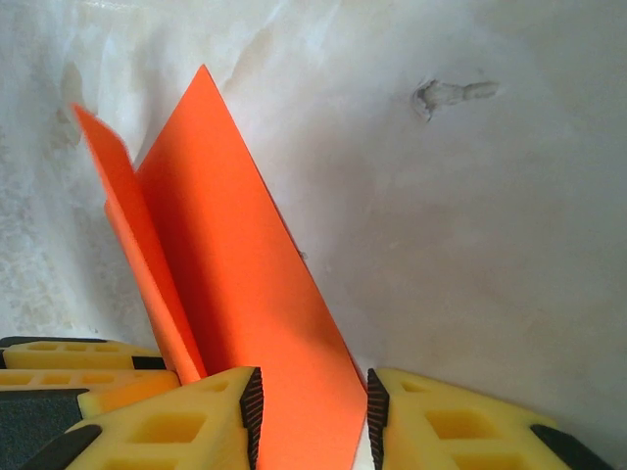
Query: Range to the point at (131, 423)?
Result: I'd estimate 2.6 in.
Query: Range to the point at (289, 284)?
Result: I'd estimate 4.0 in.
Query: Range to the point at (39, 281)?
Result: I'd estimate 11.1 in.
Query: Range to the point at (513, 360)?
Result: I'd estimate 2.7 in.
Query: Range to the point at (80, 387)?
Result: I'd estimate 4.8 in.
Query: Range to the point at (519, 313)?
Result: I'd estimate 2.6 in.
